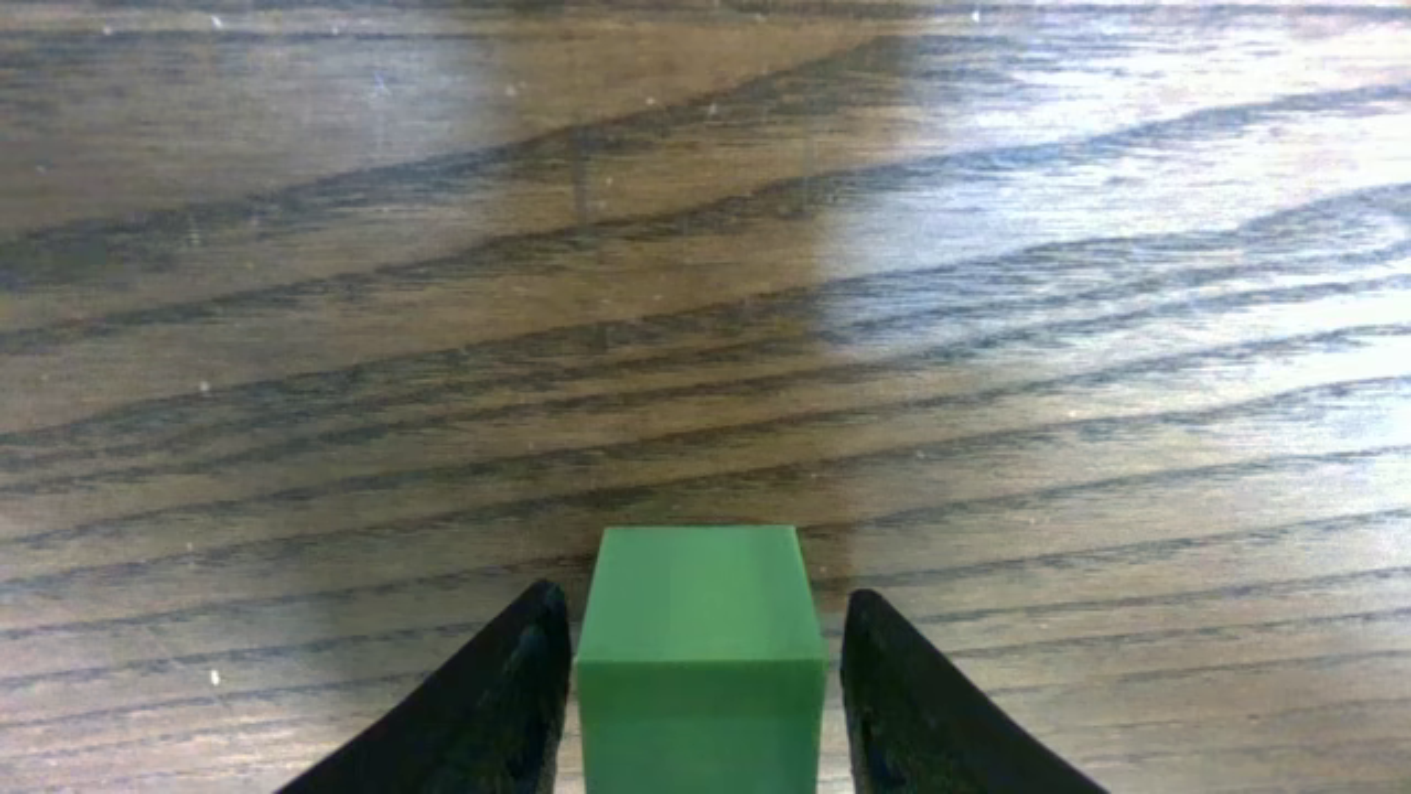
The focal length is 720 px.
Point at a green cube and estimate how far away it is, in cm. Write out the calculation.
Location: (702, 658)
Edge pixels: (578, 660), (825, 660)
Apparent size = 825 − 578 = 247 px
Actual size ≈ 2.6 cm
Depth = focal length × actual size / apparent size = 720 × 2.6 / 247 = 7.6 cm
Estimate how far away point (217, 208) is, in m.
0.083
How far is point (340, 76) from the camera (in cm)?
7.8
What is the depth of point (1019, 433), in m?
0.095
